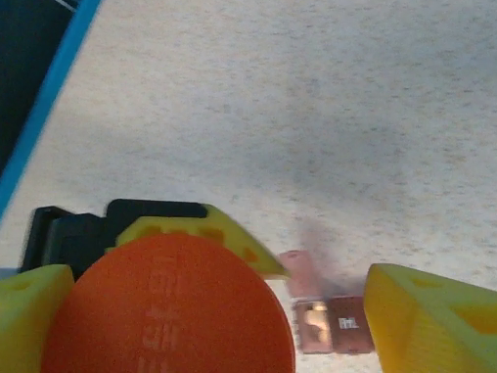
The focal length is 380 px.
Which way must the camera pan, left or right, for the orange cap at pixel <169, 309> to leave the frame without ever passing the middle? Right.
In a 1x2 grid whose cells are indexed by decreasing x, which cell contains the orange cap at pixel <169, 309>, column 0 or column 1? Column 1.
